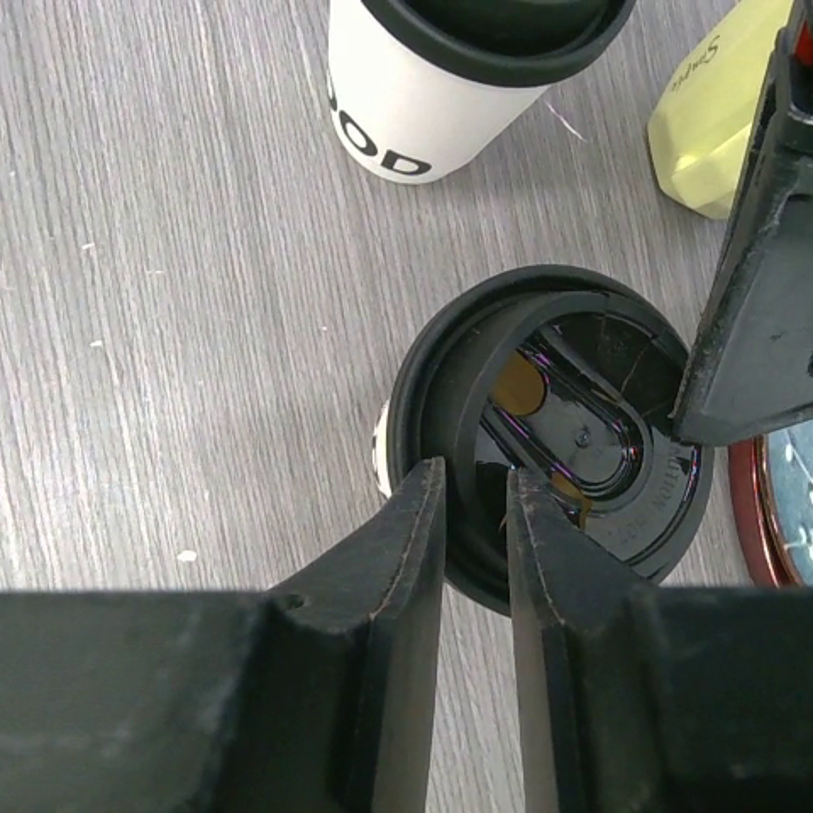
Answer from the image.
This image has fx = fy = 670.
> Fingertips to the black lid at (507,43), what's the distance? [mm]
about 114 millimetres
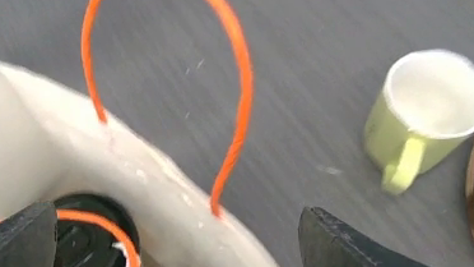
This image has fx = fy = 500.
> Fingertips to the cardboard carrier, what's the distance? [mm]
about 184 millimetres
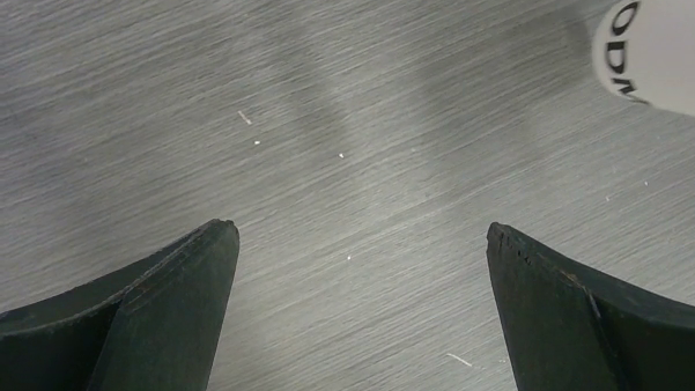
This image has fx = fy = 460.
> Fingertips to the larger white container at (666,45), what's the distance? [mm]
about 172 millimetres
